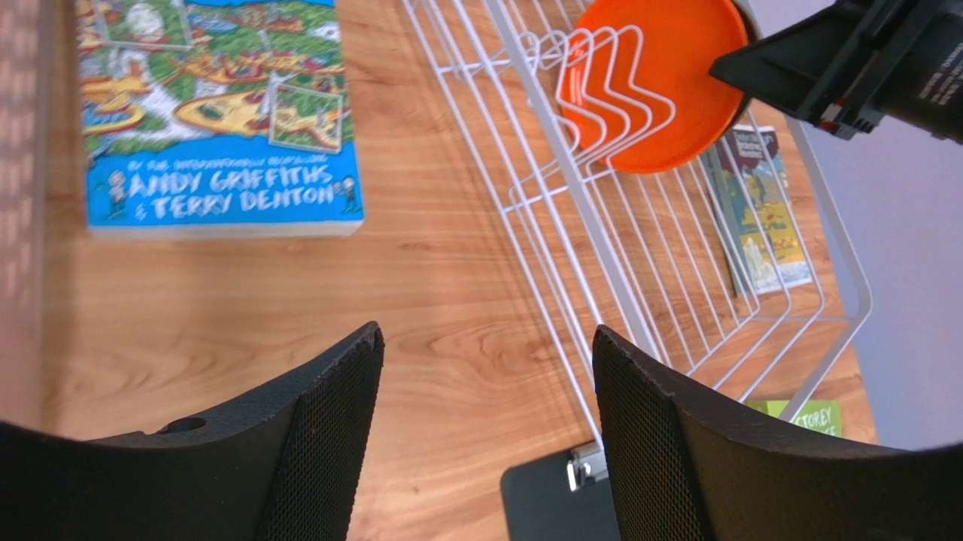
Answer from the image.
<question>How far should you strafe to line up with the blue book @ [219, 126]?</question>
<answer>Left 14.5 cm.</answer>
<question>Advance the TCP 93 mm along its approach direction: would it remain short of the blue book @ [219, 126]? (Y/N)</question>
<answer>Y.</answer>
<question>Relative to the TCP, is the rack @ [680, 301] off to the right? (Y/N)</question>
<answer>Y.</answer>
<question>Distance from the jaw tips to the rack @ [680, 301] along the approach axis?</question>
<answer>About 20.7 cm.</answer>
